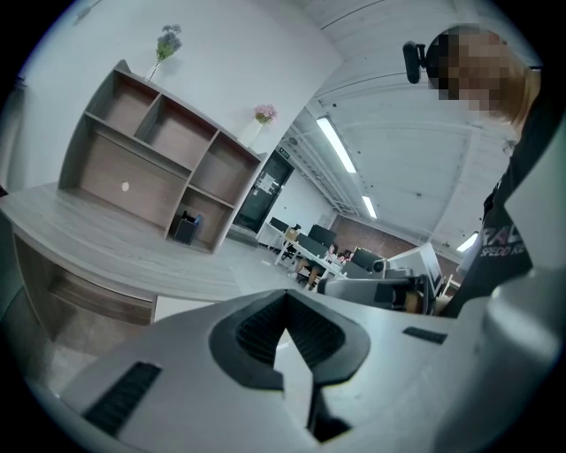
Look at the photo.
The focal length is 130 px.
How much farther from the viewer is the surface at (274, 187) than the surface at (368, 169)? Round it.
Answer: 0.8 m.
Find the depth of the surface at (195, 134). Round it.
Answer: 0.3 m.
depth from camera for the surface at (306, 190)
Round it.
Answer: 2.4 m.
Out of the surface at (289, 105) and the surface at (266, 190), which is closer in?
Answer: The surface at (289, 105).
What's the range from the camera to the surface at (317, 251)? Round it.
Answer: 1.4 m.
